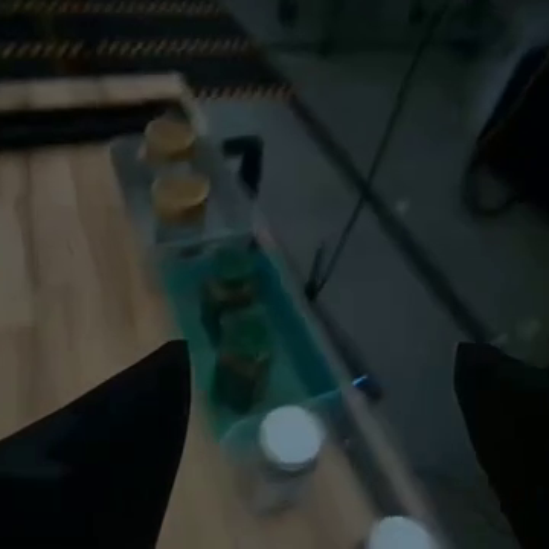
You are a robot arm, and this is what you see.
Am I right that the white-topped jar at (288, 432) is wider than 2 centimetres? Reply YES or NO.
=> YES
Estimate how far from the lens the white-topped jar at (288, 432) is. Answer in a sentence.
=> From where the picture was taken, the white-topped jar at (288, 432) is about 36.1 centimetres away.
